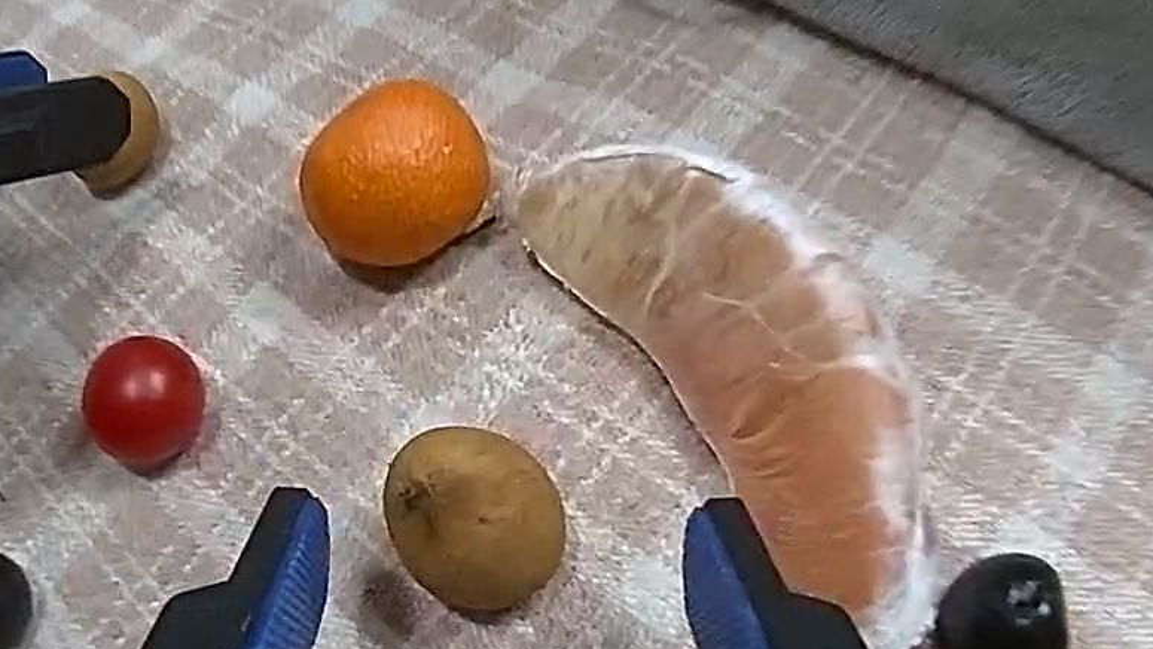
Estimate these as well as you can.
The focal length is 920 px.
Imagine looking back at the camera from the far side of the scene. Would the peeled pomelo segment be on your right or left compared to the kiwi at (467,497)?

Left

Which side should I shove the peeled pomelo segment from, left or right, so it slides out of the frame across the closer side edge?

Left

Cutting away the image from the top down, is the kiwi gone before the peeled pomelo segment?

No

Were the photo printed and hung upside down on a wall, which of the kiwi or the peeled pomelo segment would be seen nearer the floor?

The peeled pomelo segment

